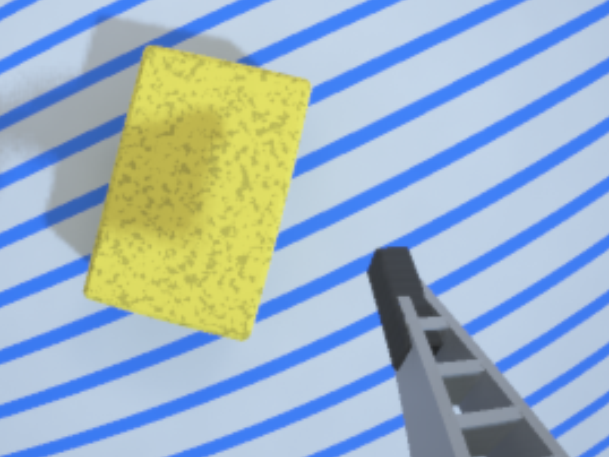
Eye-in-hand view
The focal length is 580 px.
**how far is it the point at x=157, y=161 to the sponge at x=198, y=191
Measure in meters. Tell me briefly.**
Just about 0.016 m.

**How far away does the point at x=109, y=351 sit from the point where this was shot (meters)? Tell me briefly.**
Maybe 0.214 m.

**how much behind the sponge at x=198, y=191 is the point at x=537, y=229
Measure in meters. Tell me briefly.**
Just about 0.052 m.

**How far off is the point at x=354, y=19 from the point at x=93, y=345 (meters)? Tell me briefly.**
Best guess: 0.162 m.

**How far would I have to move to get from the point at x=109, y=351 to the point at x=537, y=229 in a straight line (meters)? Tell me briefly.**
Straight line: 0.176 m.

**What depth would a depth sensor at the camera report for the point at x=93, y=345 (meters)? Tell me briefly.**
0.213 m from the camera.

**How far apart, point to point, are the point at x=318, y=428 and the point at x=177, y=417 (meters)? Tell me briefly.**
They're about 0.055 m apart.

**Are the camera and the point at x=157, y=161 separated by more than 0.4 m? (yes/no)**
no

